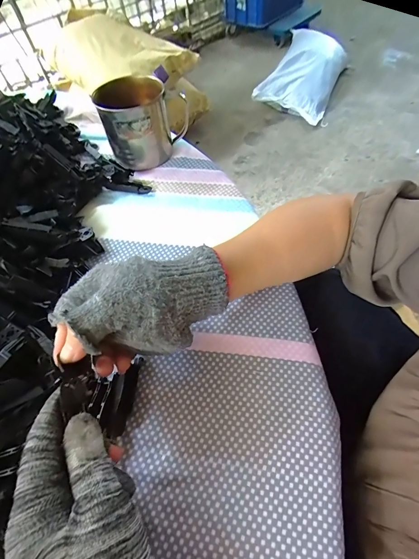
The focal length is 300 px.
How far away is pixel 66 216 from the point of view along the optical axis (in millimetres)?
355

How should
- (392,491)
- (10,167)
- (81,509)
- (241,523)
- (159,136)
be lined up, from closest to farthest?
(81,509)
(241,523)
(392,491)
(10,167)
(159,136)

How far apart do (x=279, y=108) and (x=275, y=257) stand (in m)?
2.076

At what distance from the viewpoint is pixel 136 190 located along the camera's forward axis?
1.318ft

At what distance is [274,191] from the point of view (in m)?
1.526

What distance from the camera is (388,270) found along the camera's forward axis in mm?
258

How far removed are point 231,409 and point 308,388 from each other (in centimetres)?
6.8

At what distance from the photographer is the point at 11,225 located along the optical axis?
322mm

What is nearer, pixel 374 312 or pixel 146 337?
pixel 146 337

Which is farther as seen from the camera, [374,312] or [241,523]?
[374,312]

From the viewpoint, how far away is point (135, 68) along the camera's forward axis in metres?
1.462

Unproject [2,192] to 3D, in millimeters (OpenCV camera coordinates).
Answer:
(-234, -99, 340)

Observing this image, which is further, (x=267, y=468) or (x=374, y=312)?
(x=374, y=312)

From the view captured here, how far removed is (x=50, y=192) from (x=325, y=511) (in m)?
0.411

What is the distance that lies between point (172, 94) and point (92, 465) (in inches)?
77.74

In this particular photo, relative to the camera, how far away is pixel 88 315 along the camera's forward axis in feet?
0.631

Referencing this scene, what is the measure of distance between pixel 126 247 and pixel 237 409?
0.220m

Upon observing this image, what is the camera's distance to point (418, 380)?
0.802 ft

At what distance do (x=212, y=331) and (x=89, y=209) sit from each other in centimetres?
23.9

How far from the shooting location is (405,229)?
0.241m

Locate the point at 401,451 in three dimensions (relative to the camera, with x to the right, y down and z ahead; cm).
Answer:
(15.6, 14.0, 24.4)

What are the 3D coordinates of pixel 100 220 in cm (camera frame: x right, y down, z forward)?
(-13.9, -7.5, 38.3)

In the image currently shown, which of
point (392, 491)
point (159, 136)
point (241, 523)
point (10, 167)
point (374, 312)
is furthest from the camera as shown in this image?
point (159, 136)
